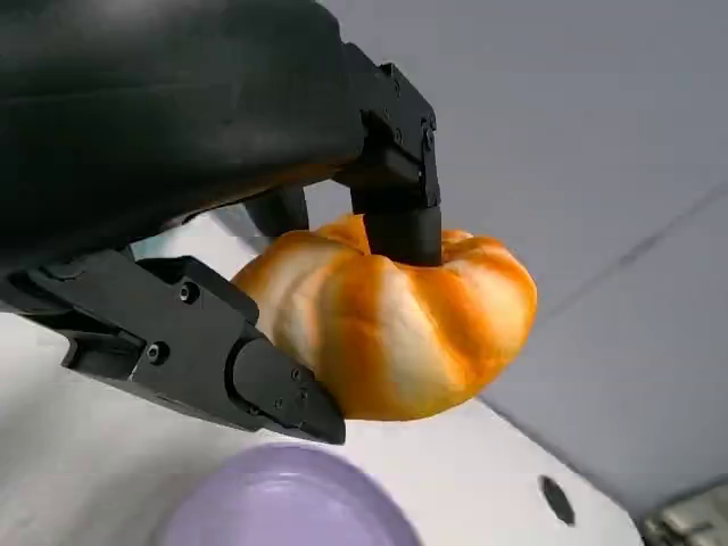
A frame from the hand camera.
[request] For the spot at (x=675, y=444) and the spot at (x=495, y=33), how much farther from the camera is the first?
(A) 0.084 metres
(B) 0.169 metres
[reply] B
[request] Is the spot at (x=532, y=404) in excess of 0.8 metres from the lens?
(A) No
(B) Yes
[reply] A
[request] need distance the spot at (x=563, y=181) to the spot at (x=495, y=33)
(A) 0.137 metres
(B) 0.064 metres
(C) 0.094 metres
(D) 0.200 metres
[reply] A
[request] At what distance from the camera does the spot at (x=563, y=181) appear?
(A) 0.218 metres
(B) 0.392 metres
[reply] B
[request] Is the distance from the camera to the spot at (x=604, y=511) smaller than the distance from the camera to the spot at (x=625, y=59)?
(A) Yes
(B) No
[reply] B
